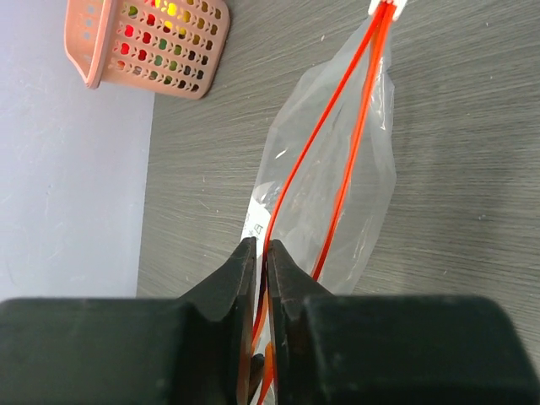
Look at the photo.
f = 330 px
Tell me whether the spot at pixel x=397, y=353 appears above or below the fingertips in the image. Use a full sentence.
In the image, the spot at pixel x=397, y=353 is below the fingertips.
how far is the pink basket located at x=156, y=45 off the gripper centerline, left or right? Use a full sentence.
Measured sideways from the fingers, the position of the pink basket located at x=156, y=45 is 14.3 centimetres to the left.
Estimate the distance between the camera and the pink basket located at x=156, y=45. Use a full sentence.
The pink basket located at x=156, y=45 sits 43.8 centimetres from the camera.
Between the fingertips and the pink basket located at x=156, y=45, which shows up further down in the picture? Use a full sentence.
The fingertips are further down in the picture.
